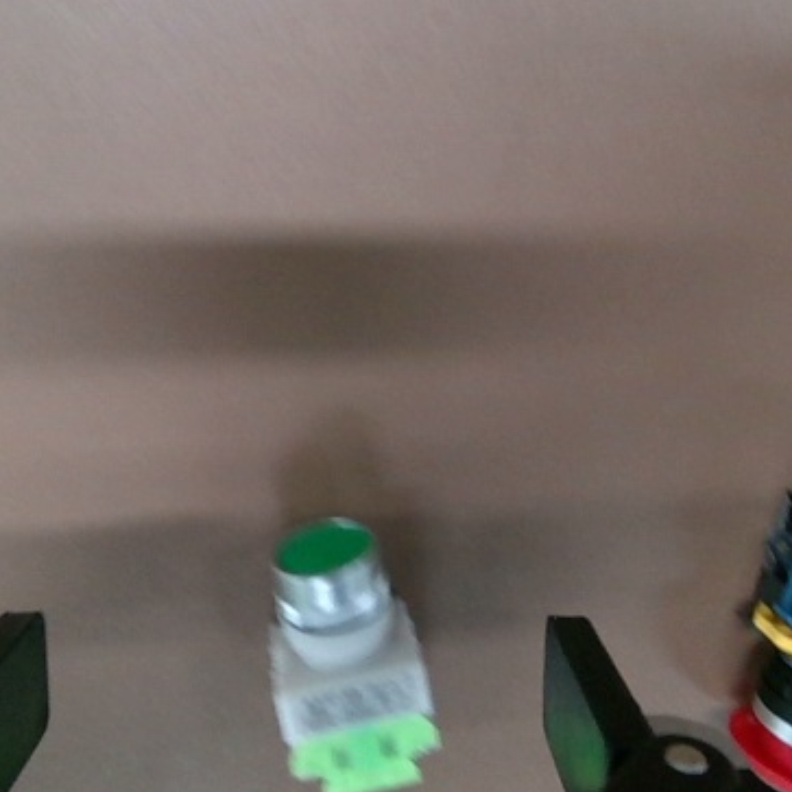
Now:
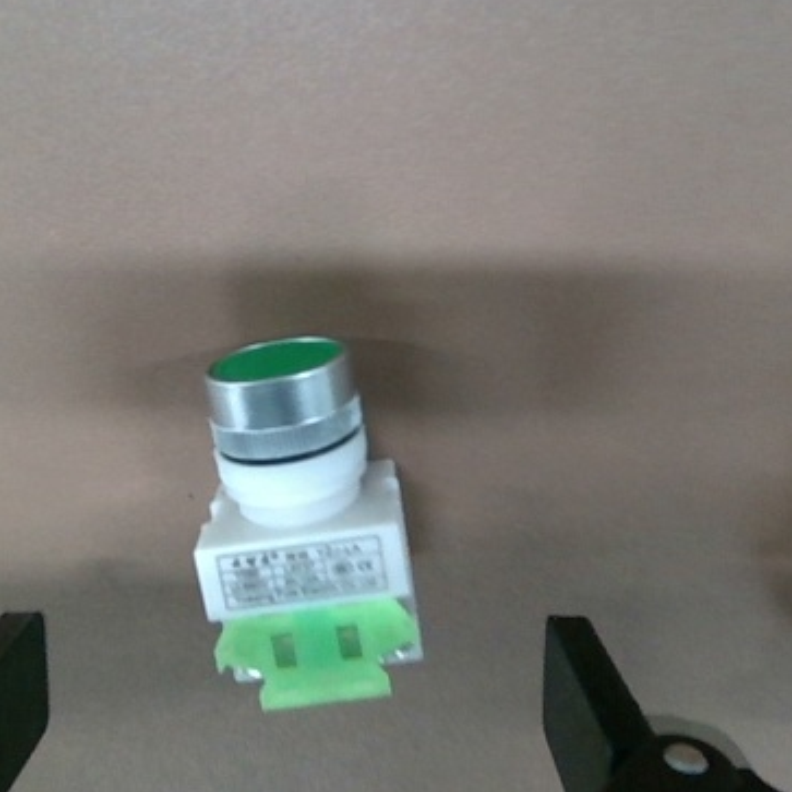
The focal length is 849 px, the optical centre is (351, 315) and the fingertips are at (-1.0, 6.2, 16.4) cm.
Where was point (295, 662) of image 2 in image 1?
[349, 764]
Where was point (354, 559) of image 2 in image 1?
[390, 689]
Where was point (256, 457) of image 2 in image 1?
[316, 627]
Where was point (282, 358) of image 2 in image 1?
[329, 550]
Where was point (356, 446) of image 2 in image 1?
[389, 611]
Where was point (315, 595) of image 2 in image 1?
[364, 717]
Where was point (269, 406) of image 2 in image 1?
[324, 594]
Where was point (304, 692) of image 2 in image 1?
[355, 785]
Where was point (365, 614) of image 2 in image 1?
[400, 726]
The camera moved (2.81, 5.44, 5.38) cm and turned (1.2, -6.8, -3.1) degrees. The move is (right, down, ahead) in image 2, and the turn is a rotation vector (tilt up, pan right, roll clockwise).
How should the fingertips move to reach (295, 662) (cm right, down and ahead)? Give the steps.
In image 1: (349, 764)
Lens distortion: small
With the camera's turn undone = (349, 764) rotated by (-1.2, 6.8, 3.1) degrees = (425, 791)
Shift in x = 425 - 295 = 130 px
Pixels from centre = 425 - 351 = 74 px
Depth = (focal length × move right - pixels from centre × move ahead) / shift = (849 × 2.81 - 74 × 5.38) / 130 = (2385.69 - 398.12) / 130 = 1987.57 / 130 = 15.3 cm
Right of the camera = (x - centre x) × depth / focal length = (295 - 351) × 15.3 / 849 = -1.0 cm
Down from the camera = (y - centre y) × depth / focal length = (662 - 315) × 15.3 / 849 = 6.3 cm
From the fingertips = (right, down, depth) - fingertips = (-1.0, 6.3, 15.3) - (-1.0, 6.2, 16.4) = (0.0, 0.1, -1.1) cm
Would closing now pinch that exact spot? yes
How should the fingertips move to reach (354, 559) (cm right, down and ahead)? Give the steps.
In image 1: (390, 689)
Lens distortion: small
With the camera's turn undone = (390, 689) rotated by (-1.2, 6.8, 3.1) degrees = (471, 719)
Shift in y = 719 - 559 = 160 px
Pixels from centre = 719 - 315 = 404 px
Depth = (focal length × move down - pixels from centre × move ahead) / shift = (849 × 5.44 - 404 × 5.38) / 160 = (4618.56 - 2173.52) / 160 = 2445.04 / 160 = 15.3 cm
Right of the camera = (x - centre x) × depth / focal length = (354 - 351) × 15.3 / 849 = 0.1 cm
Down from the camera = (y - centre y) × depth / focal length = (559 - 315) × 15.3 / 849 = 4.4 cm
From the fingertips = (right, down, depth) - fingertips = (0.1, 4.4, 15.3) - (-1.0, 6.2, 16.4) = (1.1, -1.8, -1.1) cm
Would closing now pinch that exact spot? no
